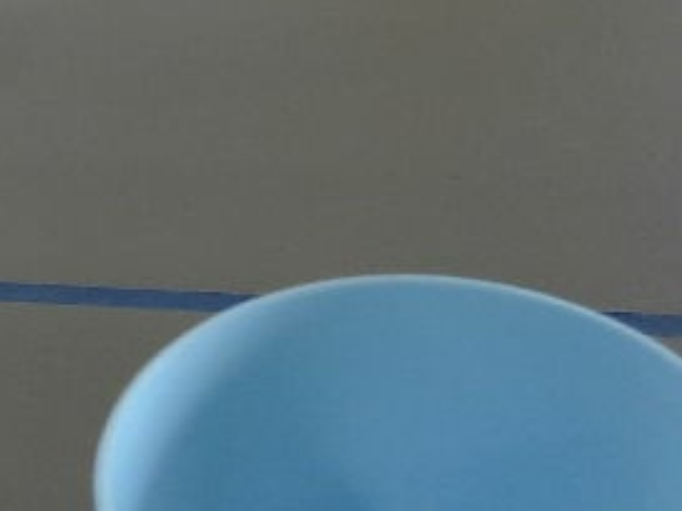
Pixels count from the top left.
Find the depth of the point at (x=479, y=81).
The point at (x=479, y=81) sits about 0.463 m away.

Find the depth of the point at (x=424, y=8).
The point at (x=424, y=8) sits about 0.542 m away.

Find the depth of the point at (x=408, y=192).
The point at (x=408, y=192) sits about 0.381 m away.

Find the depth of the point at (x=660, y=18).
The point at (x=660, y=18) sits about 0.529 m away.

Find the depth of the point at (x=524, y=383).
The point at (x=524, y=383) sits about 0.161 m away.

